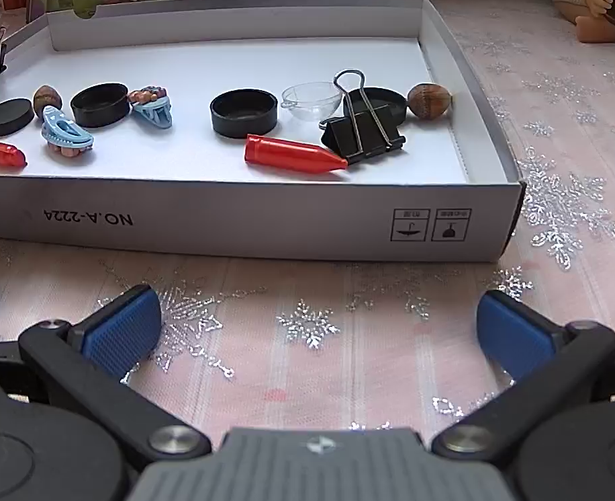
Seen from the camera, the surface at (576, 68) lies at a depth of 11.9 inches.
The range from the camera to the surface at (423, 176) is 8.3 inches.
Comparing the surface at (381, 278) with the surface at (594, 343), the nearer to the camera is the surface at (594, 343).
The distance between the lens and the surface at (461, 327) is 6.1 inches.
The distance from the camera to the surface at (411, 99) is 9.5 inches.
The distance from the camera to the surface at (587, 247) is 7.0 inches.
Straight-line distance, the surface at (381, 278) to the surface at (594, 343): 3.8 inches.
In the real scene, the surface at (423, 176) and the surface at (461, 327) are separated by 3.2 inches, point to point.
